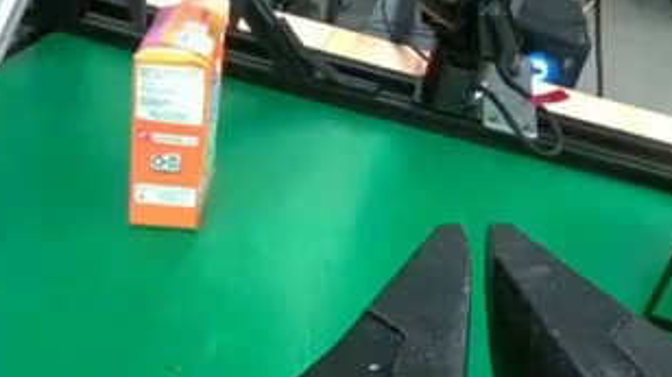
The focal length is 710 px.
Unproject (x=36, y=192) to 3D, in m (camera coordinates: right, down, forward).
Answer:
(-0.190, 0.002, 0.480)

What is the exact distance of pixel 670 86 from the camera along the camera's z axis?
10.031ft

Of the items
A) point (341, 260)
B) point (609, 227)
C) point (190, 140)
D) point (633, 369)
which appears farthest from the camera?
point (609, 227)

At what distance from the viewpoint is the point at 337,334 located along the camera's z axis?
41.9 cm

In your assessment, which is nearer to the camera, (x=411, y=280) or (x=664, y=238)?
(x=411, y=280)

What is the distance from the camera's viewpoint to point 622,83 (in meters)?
2.975

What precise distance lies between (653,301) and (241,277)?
27.6 centimetres

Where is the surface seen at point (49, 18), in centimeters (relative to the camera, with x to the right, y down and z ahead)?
(-25.4, -15.3, 65.7)

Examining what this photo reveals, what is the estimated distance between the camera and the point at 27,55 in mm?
625

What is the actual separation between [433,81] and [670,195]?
0.795ft

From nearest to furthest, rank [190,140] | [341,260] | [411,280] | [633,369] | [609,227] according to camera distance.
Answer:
[633,369] → [411,280] → [190,140] → [341,260] → [609,227]

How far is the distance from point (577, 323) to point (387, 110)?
22.63 inches

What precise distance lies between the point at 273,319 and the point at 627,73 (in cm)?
305.8

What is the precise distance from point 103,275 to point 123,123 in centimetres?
17.3

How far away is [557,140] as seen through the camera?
0.631m

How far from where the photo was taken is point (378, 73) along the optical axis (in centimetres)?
67.7

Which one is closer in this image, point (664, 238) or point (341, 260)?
point (341, 260)

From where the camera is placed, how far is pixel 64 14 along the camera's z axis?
0.658 metres

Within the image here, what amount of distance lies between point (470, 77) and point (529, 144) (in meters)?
0.081

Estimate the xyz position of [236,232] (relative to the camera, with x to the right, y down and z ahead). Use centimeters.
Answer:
(-6.3, 2.8, 47.9)

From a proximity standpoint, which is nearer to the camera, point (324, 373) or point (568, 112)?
point (324, 373)

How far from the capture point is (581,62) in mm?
1992

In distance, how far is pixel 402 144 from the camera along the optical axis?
0.612 meters
